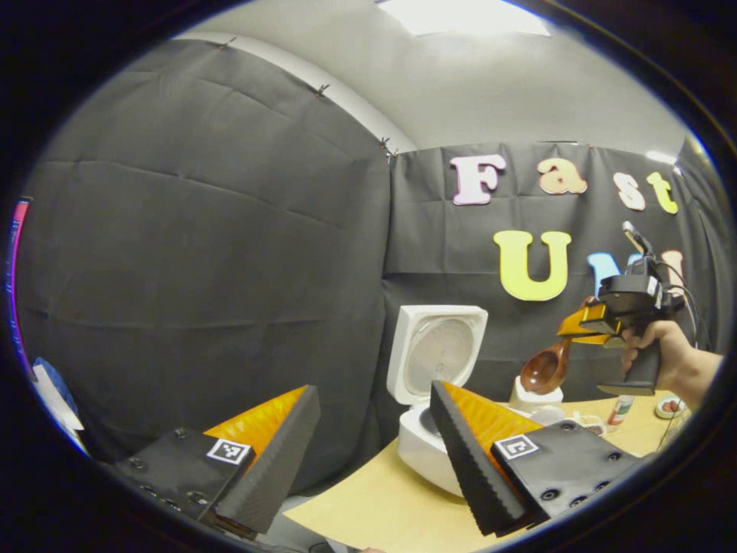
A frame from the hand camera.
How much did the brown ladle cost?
The photo doesn't show what the ladle cost, so I can't tell.
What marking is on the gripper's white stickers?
Black square marker patterns
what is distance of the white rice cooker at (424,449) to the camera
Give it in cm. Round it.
36 centimetres
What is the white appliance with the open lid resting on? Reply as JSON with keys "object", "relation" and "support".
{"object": "white appliance with open lid", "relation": "on", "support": "table"}
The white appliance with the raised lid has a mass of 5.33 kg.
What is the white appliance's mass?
The white appliance's mass is 5.33 kg.
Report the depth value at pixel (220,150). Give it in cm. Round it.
51 centimetres
